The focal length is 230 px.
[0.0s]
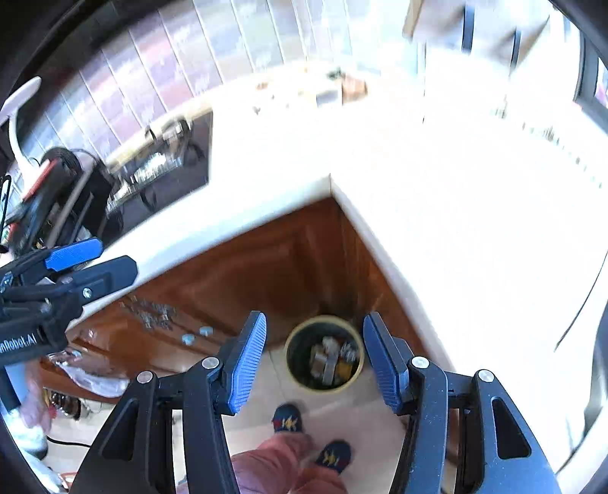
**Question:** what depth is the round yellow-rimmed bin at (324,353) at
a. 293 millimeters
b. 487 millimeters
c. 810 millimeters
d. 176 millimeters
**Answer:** c.

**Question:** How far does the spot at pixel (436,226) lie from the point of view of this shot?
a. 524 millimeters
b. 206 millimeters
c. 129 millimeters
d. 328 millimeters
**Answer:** b.

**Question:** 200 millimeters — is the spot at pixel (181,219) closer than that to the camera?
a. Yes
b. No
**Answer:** b.

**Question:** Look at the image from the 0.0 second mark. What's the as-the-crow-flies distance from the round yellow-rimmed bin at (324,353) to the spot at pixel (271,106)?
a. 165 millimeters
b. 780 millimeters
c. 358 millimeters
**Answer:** b.

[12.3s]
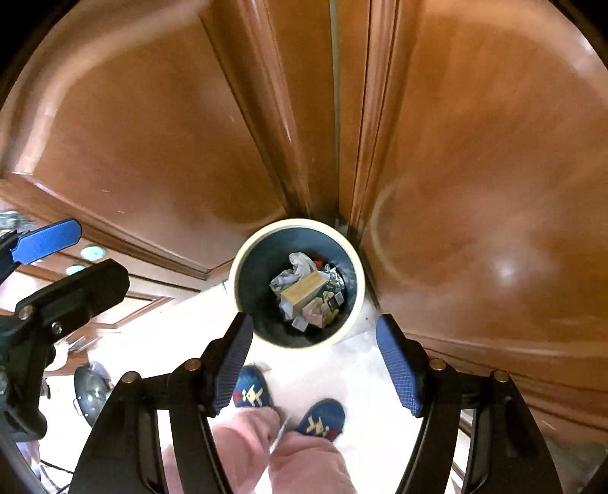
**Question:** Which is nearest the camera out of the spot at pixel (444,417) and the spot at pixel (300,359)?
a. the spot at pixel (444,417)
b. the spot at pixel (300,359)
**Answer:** a.

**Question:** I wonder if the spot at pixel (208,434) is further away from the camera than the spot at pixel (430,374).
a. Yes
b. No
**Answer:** b.

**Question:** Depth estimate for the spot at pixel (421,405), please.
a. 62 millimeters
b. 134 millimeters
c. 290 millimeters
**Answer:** a.

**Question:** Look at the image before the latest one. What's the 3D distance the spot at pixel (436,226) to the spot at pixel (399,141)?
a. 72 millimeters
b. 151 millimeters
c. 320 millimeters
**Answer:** b.

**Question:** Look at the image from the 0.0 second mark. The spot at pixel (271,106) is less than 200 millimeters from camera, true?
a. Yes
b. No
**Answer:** b.

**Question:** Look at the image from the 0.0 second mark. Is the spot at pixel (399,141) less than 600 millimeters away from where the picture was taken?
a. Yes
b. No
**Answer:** a.

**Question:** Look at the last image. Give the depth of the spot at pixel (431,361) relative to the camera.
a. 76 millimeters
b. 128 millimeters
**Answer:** a.

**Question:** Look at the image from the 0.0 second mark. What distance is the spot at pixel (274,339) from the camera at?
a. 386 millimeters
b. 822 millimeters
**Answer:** b.

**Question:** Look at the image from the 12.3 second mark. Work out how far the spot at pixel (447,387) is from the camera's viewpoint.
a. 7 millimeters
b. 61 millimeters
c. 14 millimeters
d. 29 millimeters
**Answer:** b.

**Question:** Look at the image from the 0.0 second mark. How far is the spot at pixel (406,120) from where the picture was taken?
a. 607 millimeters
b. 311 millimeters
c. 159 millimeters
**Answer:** b.

